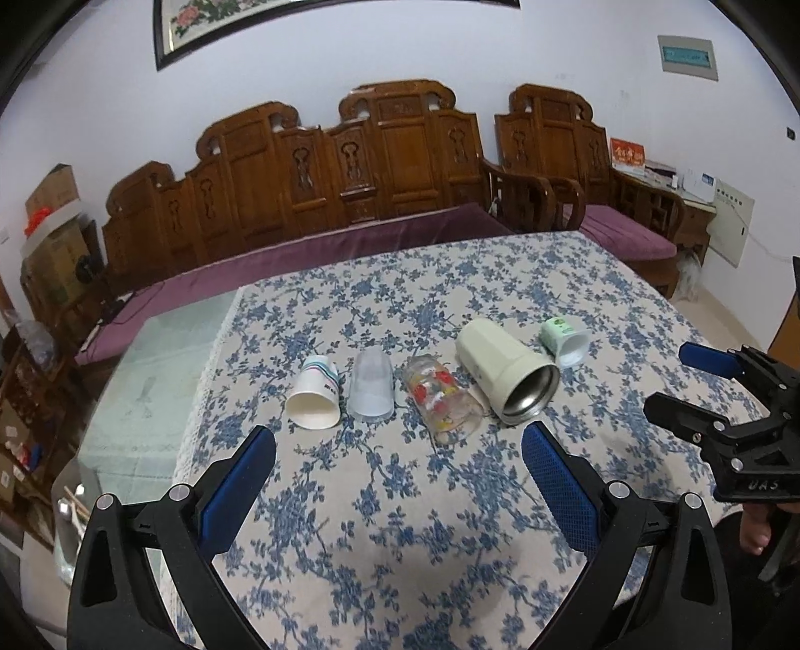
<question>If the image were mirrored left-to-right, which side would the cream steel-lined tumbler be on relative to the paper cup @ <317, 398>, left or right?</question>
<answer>Left.</answer>
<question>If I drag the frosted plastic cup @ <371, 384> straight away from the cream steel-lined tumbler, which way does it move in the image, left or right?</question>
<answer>Left.</answer>
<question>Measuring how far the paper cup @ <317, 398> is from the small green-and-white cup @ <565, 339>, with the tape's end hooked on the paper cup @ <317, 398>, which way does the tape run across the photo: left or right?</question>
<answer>Right.</answer>
